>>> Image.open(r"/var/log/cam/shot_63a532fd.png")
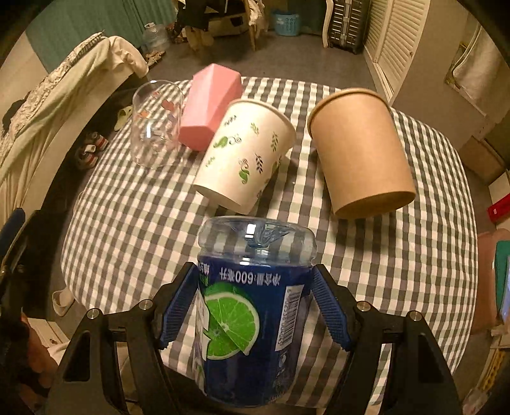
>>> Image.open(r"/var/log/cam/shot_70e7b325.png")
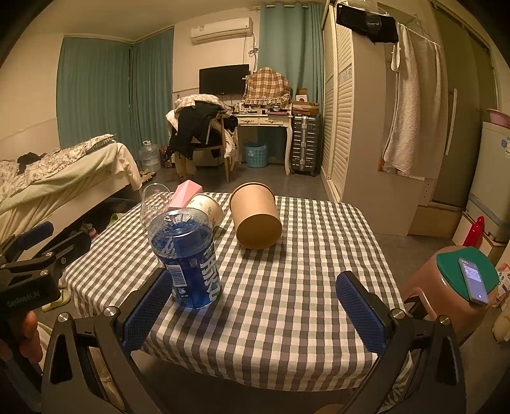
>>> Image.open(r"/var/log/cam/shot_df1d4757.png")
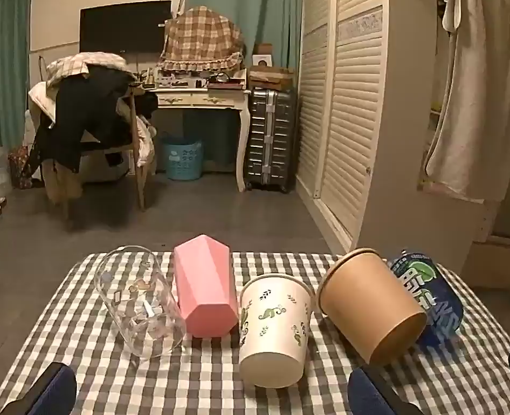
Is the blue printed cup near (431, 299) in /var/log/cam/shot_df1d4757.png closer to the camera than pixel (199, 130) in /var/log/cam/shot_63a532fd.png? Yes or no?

No

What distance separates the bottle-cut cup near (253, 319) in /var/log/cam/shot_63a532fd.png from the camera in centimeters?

7.7 cm

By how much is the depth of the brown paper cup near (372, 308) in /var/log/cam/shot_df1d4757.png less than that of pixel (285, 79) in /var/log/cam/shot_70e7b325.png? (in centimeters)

179.7 cm

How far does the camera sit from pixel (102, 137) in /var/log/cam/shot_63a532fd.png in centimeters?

93.4 cm

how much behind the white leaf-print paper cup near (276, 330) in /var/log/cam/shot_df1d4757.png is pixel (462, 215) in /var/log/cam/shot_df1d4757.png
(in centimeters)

100.4 cm

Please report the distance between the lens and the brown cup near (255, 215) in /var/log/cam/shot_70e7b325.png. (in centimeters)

28.6 cm

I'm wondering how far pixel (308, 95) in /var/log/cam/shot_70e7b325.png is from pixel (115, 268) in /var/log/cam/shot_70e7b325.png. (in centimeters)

266.6 cm

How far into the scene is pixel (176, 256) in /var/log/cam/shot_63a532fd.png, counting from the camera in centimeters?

16.6 cm

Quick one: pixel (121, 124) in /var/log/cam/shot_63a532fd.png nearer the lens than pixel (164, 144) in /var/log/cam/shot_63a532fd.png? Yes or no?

No

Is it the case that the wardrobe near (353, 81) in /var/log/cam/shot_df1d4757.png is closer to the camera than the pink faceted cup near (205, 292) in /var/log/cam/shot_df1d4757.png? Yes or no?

No

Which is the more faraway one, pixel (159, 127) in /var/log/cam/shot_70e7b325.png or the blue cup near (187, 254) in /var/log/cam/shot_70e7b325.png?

Pixel (159, 127) in /var/log/cam/shot_70e7b325.png

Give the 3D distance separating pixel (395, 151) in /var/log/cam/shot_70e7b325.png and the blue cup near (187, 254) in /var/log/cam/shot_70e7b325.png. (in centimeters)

122.6 cm

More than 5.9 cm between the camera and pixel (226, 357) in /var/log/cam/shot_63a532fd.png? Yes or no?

Yes

